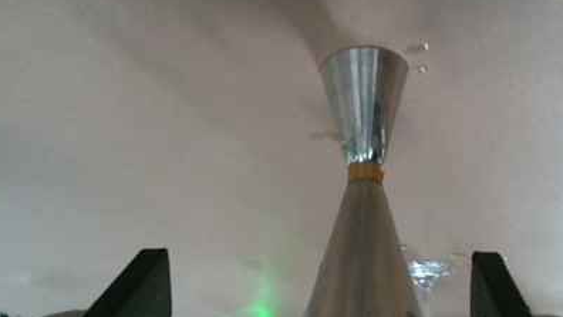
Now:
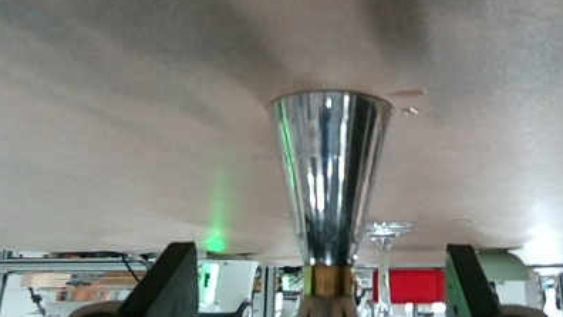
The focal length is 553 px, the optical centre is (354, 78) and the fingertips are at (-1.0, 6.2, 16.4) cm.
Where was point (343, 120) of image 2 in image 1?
[372, 76]
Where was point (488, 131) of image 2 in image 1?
[494, 91]
